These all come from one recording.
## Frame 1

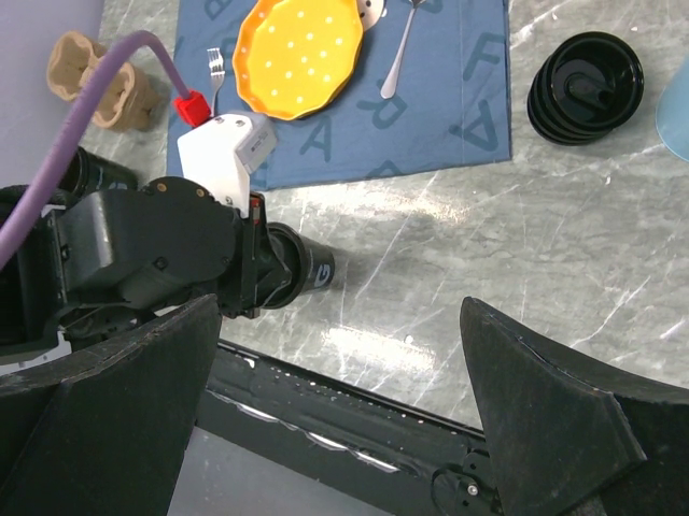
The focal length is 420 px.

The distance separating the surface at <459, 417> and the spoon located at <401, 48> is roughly 43 centimetres.
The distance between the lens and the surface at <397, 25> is 52 centimetres.
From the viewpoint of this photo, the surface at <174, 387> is 11 centimetres away.
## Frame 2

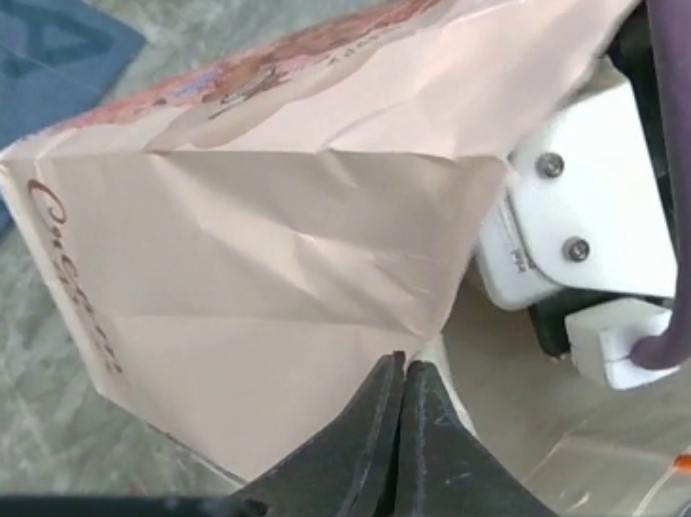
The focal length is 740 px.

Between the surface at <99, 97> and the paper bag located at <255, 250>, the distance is 28 centimetres.
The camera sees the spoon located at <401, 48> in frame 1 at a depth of 51 centimetres.
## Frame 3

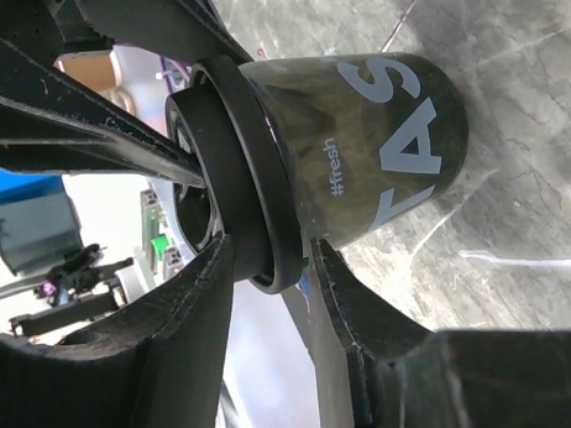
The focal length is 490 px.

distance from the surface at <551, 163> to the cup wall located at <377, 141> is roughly 6 centimetres
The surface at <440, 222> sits 23 centimetres from the camera.
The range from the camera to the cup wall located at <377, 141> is 16 centimetres.
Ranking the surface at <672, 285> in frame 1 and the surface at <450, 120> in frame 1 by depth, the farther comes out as the surface at <450, 120> in frame 1.
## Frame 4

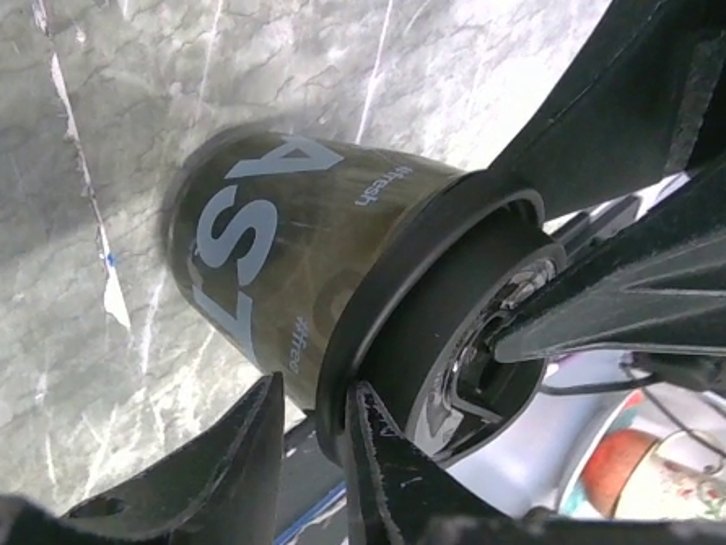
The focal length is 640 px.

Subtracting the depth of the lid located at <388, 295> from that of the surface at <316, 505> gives 22 centimetres.
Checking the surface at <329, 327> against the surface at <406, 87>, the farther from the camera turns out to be the surface at <406, 87>.
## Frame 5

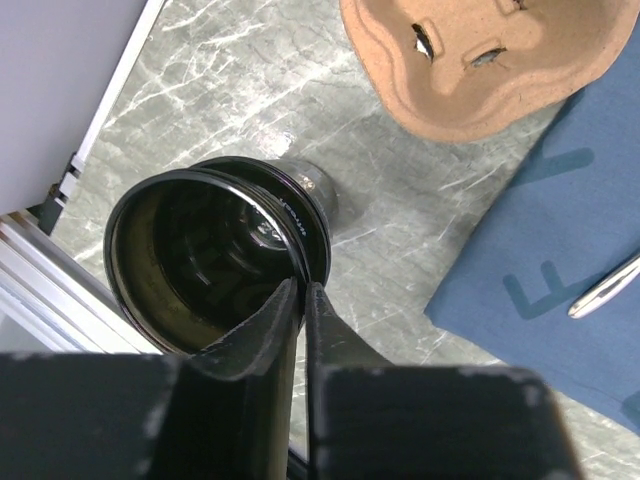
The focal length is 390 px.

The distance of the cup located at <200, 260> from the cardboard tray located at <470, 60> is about 17 centimetres.
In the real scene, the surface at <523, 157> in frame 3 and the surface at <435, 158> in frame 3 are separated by 3 centimetres, point to point.
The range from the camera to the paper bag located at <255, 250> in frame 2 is 17 centimetres.
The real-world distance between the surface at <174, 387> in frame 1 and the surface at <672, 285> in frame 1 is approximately 44 centimetres.
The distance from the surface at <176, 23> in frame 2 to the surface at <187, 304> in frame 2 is 31 centimetres.
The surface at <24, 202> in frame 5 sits 34 centimetres from the camera.
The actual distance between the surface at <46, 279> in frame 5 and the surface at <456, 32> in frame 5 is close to 38 centimetres.
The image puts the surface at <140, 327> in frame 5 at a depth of 16 centimetres.
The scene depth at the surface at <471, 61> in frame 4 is 30 centimetres.
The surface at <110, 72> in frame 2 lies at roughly 43 centimetres from the camera.
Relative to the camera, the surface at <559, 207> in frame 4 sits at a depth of 19 centimetres.
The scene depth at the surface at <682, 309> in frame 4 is 17 centimetres.
